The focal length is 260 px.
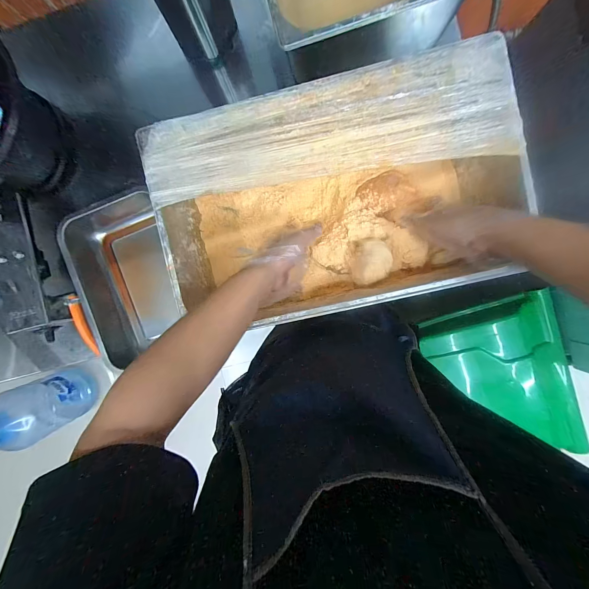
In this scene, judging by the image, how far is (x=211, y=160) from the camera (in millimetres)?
377

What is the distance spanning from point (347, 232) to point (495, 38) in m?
0.308

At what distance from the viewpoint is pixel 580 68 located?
463mm

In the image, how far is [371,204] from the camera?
480mm

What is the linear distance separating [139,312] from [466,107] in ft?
2.126

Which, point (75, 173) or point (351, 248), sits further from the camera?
point (75, 173)

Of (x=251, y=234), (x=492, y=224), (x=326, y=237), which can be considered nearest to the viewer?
(x=492, y=224)

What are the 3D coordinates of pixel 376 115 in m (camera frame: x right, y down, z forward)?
(0.112, -0.243, 0.357)

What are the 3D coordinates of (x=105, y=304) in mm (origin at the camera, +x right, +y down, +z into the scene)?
(-362, 19, 505)

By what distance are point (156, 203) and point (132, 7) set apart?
612mm

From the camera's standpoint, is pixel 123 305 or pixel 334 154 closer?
pixel 334 154

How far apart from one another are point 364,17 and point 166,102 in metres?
0.623

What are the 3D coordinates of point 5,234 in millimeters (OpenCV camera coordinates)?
(-523, -108, 475)

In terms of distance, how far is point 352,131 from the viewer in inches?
14.24

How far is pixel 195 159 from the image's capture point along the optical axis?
14.79 inches

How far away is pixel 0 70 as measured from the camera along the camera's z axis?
15.90 inches

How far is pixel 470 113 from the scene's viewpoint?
353 millimetres

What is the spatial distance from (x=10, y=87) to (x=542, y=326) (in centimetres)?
113.8

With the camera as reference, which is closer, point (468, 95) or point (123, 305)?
point (468, 95)

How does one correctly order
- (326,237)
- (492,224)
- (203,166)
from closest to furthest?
(492,224)
(203,166)
(326,237)

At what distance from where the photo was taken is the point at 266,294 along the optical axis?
1.217 ft

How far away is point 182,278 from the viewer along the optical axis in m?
0.400

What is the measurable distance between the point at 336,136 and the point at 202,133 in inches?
7.53
